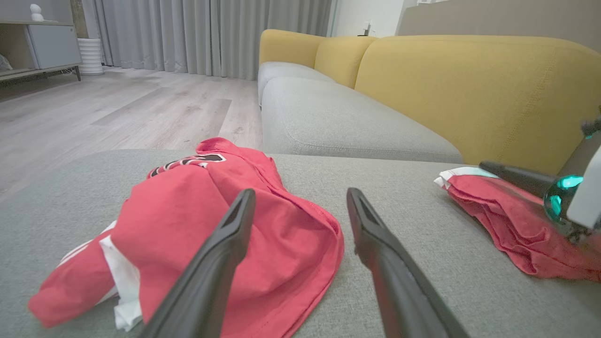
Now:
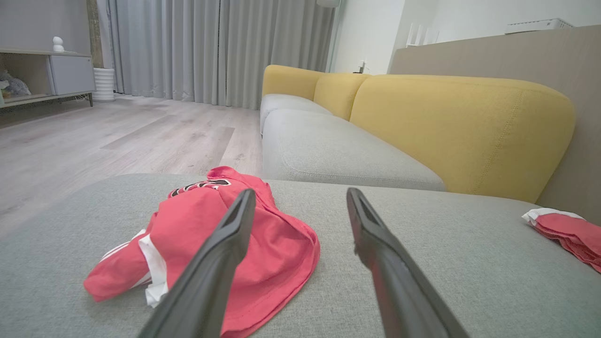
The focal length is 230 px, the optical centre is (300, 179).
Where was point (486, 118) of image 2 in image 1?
[514, 81]
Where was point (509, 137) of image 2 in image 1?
[539, 103]
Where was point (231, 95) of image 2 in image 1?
[226, 64]
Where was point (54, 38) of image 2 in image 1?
[31, 6]
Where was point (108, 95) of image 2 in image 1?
[96, 67]
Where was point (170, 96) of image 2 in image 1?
[162, 68]
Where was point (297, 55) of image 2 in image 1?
[296, 18]
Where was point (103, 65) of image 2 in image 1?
[88, 34]
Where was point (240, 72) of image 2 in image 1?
[234, 39]
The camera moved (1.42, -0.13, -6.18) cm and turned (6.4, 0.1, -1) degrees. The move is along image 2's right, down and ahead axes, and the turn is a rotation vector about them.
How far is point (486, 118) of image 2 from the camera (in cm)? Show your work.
Same point in image 1: (514, 81)
Lens distortion: too large to triangulate
Depth ~ 68.3 cm
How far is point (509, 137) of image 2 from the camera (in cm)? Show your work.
Same point in image 1: (539, 103)
Lens distortion: too large to triangulate
Depth ~ 64.2 cm
